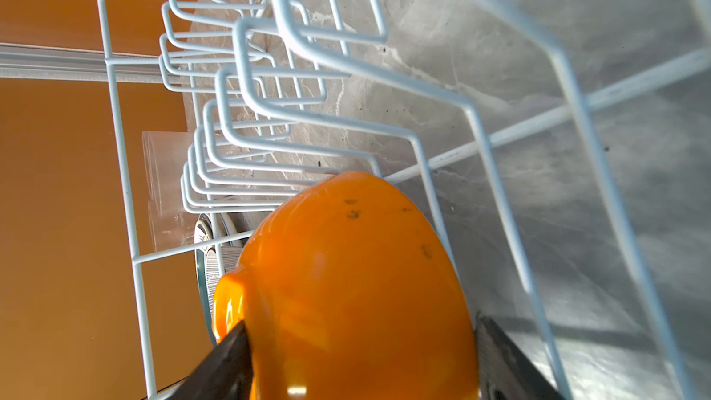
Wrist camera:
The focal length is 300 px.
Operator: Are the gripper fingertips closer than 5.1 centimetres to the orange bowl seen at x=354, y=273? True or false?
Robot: True
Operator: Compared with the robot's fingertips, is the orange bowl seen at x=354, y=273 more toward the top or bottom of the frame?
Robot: Top
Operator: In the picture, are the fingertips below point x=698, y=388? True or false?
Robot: False
